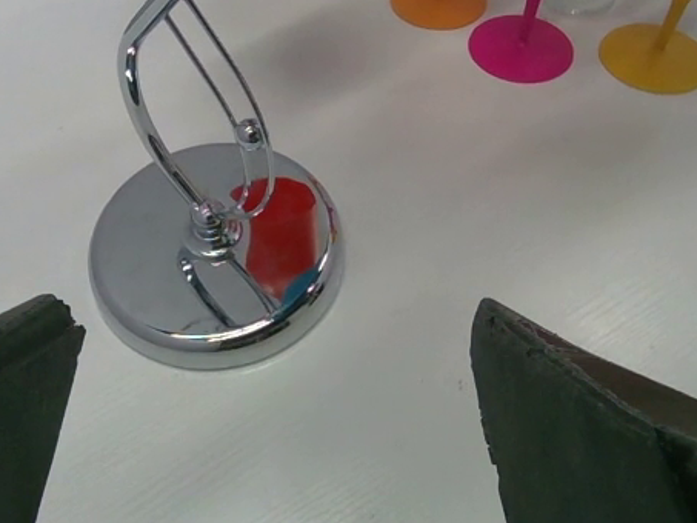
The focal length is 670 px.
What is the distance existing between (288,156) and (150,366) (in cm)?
16.3

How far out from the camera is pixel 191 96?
0.460 metres

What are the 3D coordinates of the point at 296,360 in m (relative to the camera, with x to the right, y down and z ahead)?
(-0.028, 0.052, 0.354)

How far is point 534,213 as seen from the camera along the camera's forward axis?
1.350ft

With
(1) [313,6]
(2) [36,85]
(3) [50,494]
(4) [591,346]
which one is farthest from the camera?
(1) [313,6]

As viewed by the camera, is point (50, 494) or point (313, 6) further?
point (313, 6)

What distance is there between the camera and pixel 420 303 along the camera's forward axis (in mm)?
375

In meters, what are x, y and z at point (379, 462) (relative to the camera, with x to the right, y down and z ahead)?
(0.014, 0.096, 0.327)

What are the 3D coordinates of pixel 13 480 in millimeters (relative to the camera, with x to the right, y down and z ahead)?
(-59, 38, 113)

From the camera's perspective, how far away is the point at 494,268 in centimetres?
38.8

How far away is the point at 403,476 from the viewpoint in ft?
1.062

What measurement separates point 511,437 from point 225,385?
0.242m

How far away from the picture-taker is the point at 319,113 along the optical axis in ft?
1.489

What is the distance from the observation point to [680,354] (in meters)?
0.364

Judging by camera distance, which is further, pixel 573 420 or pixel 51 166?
pixel 51 166

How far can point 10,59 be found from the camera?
1.573 feet

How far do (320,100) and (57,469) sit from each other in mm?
284

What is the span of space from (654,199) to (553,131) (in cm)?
7.5

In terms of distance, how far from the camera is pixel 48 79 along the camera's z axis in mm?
467

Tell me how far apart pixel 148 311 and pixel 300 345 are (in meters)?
0.083

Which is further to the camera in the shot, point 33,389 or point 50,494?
point 50,494

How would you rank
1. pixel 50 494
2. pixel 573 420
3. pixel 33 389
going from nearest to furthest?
pixel 573 420 < pixel 33 389 < pixel 50 494

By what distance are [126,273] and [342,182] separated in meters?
0.144
